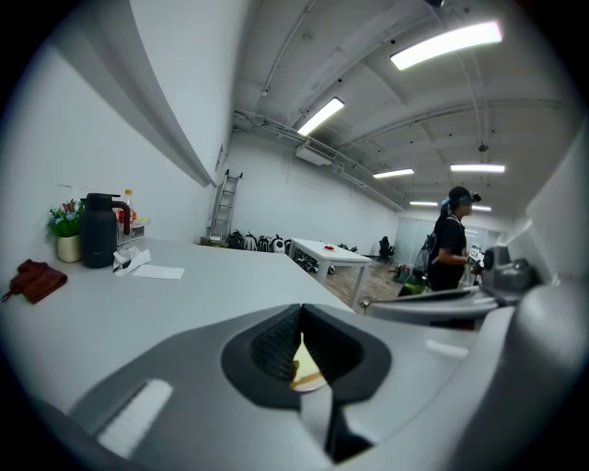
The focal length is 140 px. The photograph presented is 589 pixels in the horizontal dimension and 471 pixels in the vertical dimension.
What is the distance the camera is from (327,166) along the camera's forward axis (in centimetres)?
396.6

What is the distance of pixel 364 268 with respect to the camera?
3.979 feet

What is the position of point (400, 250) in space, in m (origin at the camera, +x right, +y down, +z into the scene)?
(4.667, 0.689, 5.329)

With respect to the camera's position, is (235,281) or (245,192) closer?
(235,281)

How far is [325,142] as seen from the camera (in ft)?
10.78

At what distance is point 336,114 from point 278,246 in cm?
308.3

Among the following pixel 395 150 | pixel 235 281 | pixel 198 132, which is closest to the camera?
pixel 235 281

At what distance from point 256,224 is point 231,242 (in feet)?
2.99

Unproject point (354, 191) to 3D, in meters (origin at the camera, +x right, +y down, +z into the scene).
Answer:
(2.048, -1.525, 4.526)

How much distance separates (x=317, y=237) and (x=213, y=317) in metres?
3.91

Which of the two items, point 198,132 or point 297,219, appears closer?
point 198,132

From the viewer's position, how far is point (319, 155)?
325.0 centimetres

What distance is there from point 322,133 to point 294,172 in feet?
4.04

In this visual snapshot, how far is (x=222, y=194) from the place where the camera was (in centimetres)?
283.7

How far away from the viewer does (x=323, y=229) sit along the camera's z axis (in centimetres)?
410.4

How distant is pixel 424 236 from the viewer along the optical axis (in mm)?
4597

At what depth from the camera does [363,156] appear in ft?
12.17
